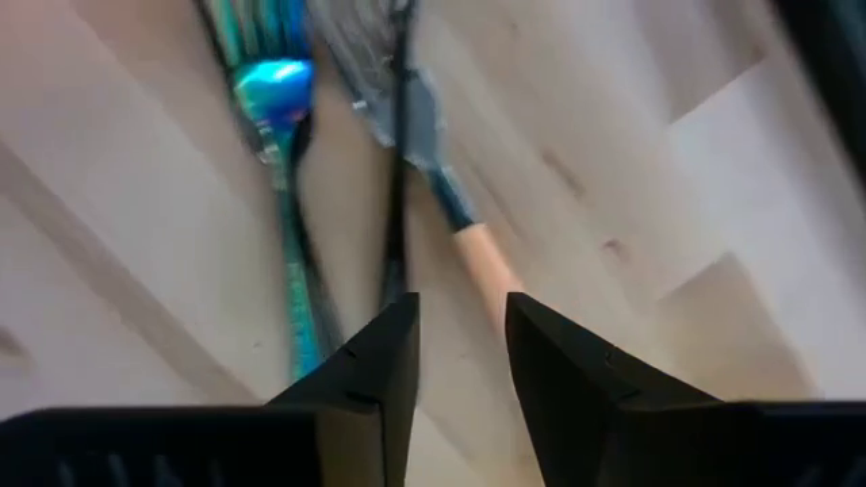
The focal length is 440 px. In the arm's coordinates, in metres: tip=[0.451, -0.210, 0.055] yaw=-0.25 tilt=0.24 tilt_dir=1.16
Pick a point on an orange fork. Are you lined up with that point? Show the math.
Orange fork: at (466, 244)
Spot straight below the gripper: (455, 275)
Gap right in the picture ~ 0.003 m
Gap up in the picture ~ 0.011 m
Picture right, in the arm's axes = (cos(yaw), sin(yaw)) = (cos(-0.25), sin(-0.25)) = (0.969, -0.247)
Picture up, in the arm's axes = (-sin(yaw), cos(yaw)) = (0.247, 0.969)
Move = gap right * picture right + gap up * picture up = 0.003 * (0.969, -0.247) + 0.011 * (0.247, 0.969) = (0.006, 0.010) m
Target = tip + move = (0.451, -0.210) + (0.006, 0.010) = (0.457, -0.200) m
Distance to move = sqrt(0.006**2 + 0.010**2) = 0.012 m
Lined up (within 0.02 m)? 0.012 < 0.02, so yes
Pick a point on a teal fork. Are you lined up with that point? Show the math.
Teal fork: at (283, 203)
Spot straight below the gripper: (455, 275)
Gap right in the picture ~ -0.059 m
Gap up in the picture ~ 0.026 m
Picture right, in the arm's axes = (cos(yaw), sin(yaw)) = (cos(-0.25), sin(-0.25)) = (0.969, -0.247)
Picture up, in the arm's axes = (-sin(yaw), cos(yaw)) = (0.247, 0.969)
Move = gap right * picture right + gap up * picture up = -0.059 * (0.969, -0.247) + 0.026 * (0.247, 0.969) = (-0.051, 0.040) m
Target = tip + move = (0.451, -0.210) + (-0.051, 0.040) = (0.400, -0.170) m
Distance to move = sqrt((-0.051)**2 + 0.040**2) = 0.065 m
Lined up (within 0.02 m)? 0.065 >= 0.02, so no
